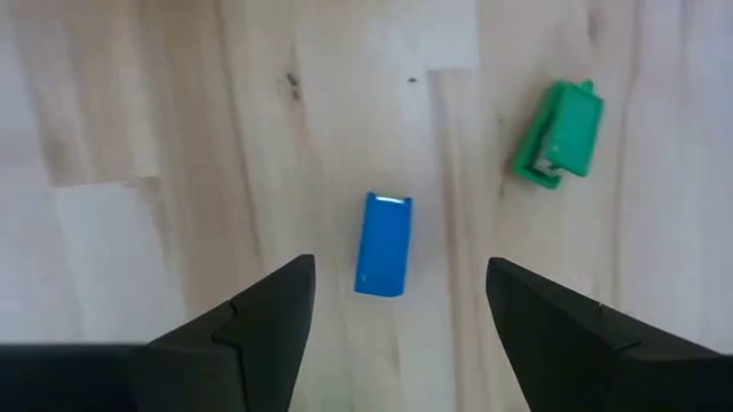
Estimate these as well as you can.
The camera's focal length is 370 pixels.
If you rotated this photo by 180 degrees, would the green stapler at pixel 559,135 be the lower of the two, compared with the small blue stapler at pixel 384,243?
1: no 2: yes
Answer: 2: yes
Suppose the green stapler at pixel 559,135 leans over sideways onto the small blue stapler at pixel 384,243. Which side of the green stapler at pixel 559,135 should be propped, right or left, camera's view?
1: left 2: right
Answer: 1: left
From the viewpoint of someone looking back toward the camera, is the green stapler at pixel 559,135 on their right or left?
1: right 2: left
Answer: 2: left
